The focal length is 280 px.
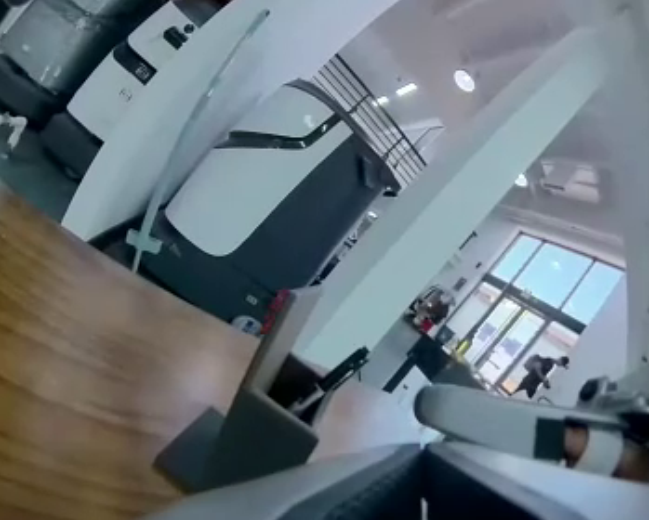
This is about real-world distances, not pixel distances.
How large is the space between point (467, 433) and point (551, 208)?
723.0 centimetres

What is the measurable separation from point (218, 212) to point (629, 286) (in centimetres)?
361.8

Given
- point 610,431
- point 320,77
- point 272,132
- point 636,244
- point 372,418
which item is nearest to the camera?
point 610,431

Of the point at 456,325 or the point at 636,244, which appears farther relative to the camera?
the point at 456,325

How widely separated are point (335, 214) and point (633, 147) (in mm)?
2006

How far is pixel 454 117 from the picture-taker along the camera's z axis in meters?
5.567

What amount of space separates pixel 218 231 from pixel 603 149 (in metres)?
5.605

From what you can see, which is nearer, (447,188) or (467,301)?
(447,188)

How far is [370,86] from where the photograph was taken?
583.8 cm

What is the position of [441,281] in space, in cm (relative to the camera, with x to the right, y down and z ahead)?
(285.4, 48.6, 648.8)

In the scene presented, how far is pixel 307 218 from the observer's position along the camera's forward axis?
119.5 cm

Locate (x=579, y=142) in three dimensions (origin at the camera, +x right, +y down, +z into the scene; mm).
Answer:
(4278, -2366, 3559)

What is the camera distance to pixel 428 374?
3.563 ft

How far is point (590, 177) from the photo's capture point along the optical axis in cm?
373.9

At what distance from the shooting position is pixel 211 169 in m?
1.144

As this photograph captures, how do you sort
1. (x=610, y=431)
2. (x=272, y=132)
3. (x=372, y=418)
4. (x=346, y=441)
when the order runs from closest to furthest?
(x=610, y=431) < (x=346, y=441) < (x=372, y=418) < (x=272, y=132)

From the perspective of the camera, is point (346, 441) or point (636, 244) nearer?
point (346, 441)

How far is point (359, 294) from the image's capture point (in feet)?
2.839

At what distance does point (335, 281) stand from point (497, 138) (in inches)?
29.37

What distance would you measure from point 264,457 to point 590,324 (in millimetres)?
6147

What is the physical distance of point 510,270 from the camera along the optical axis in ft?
18.339

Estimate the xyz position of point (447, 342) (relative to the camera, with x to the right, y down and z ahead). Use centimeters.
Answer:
(55.3, 37.9, 116.2)

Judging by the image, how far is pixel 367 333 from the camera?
898 mm
